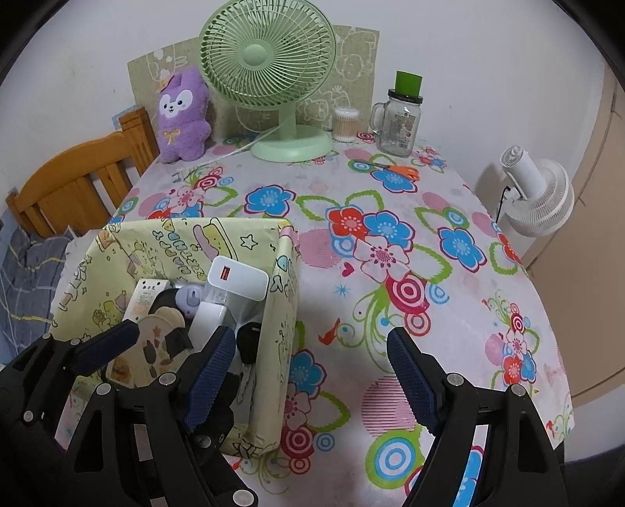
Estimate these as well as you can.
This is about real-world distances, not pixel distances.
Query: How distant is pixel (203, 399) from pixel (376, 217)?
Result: 12.1 inches
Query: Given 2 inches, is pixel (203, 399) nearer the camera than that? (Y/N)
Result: N
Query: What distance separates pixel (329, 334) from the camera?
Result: 8.6 inches
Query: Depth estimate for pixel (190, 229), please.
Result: 7.0 inches
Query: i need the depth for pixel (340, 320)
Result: 9.0 inches
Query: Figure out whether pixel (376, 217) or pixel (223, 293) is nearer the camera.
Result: pixel (223, 293)
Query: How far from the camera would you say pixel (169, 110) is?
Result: 14.3 inches
